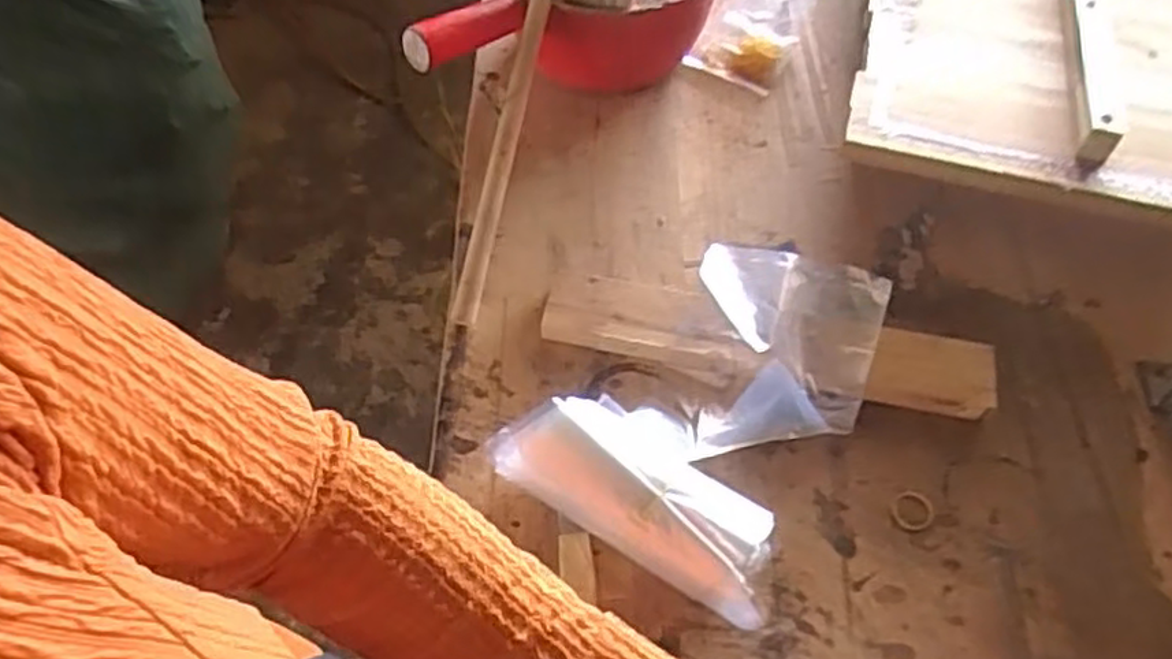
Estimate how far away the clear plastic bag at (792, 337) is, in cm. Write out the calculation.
Opposite edges: (721, 243), (721, 454)
Real size ≈ 14.1 cm
Apparent size = 454 - 243 = 211 px
Focal length ≈ 870 px
Distance = focal length · real size / apparent size = 870 · 14.1 / 211 = 58.1 cm
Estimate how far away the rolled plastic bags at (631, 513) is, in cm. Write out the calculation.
Opposite edges: (490, 443), (764, 621)
Real size ≈ 20.1 cm
Apparent size = √((764 - 490)² + (621 - 443)²) = 327 px
Distance = focal length · real size / apparent size = 870 · 20.1 / 327 = 53.5 cm
